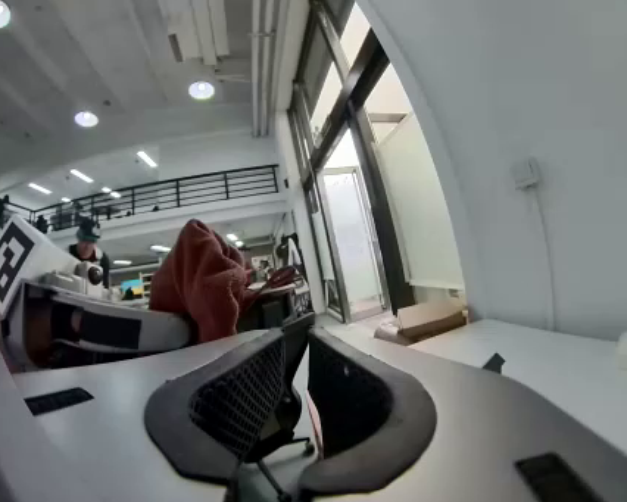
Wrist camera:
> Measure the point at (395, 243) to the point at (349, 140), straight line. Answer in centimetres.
161.4 centimetres.
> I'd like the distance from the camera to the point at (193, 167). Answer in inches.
182.7 inches.
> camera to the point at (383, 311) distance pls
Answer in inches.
137.7 inches.
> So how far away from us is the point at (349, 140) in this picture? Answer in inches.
105.8 inches.
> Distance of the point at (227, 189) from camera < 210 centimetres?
No.
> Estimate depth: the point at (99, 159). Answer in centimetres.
389.0 centimetres.
